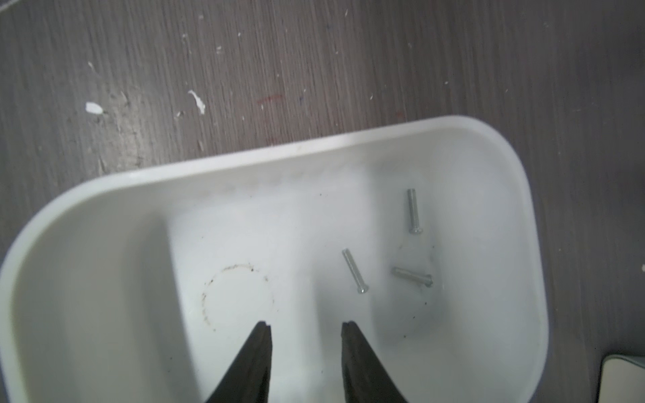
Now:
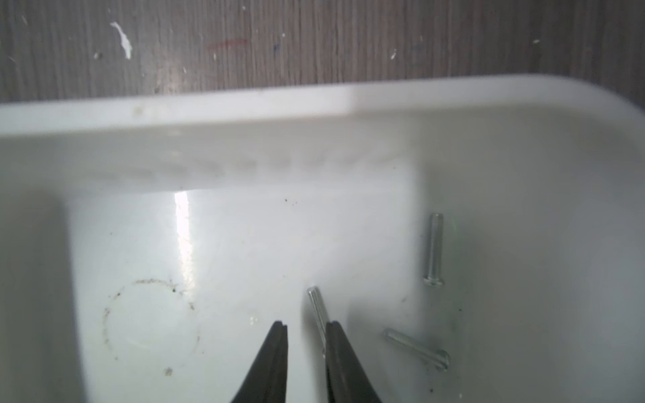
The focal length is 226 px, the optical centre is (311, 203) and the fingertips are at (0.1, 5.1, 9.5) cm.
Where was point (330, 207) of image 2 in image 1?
[347, 195]
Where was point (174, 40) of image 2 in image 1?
[234, 99]
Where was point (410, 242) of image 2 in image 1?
[398, 210]
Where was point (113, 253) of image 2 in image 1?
[204, 251]
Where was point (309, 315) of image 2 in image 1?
[346, 268]
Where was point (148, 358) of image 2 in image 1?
[238, 324]
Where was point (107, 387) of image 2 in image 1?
[209, 354]
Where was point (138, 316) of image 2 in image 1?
[228, 294]
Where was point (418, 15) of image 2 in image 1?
[381, 72]
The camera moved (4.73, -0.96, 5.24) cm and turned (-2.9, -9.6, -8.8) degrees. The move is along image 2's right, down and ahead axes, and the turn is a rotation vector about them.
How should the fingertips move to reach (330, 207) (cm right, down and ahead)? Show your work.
Match in image 1: (347, 195)
Lens distortion: small
Corrected for the turn = (347, 195) rotated by (2.9, 9.6, 8.8) degrees = (389, 192)
Shift in x = 389 - 330 = 59 px
Pixels from centre = 389 - 311 = 78 px
Depth = (focal length × move right - pixels from centre × move ahead) / shift = (226 × 4.73 - 78 × 5.24) / 59 = (1068.98 - 408.72) / 59 = 660.26 / 59 = 11.2 cm
Right of the camera = (x - centre x) × depth / focal length = (330 - 311) × 11.2 / 226 = 0.9 cm
Down from the camera = (y - centre y) × depth / focal length = (207 - 203) × 11.2 / 226 = 0.2 cm
From the fingertips = (right, down, depth) - fingertips = (0.9, 0.2, 11.2) - (0.1, 5.1, 9.5) = (0.8, -4.9, 1.7) cm
Would the fingertips close on that exact spot? no
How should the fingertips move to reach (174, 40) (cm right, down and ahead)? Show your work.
Match in image 1: (234, 99)
Lens distortion: small
Corrected for the turn = (234, 99) rotated by (2.9, 9.6, 8.8) degrees = (290, 81)
Shift in x = 290 - 174 = 116 px
Pixels from centre = 290 - 311 = -21 px
Depth = (focal length × move right - pixels from centre × move ahead) / shift = (226 × 4.73 - (-21) × 5.24) / 116 = (1068.98 - (-110.04)) / 116 = 1179.02 / 116 = 10.2 cm
Right of the camera ≈ -6.2 cm
Down from the camera ≈ -6.9 cm
From the fingertips = (right, down, depth) - fingertips = (-6.2, -6.9, 10.2) - (0.1, 5.1, 9.5) = (-6.3, -12.0, 0.7) cm
Would the fingertips close on that exact spot? no
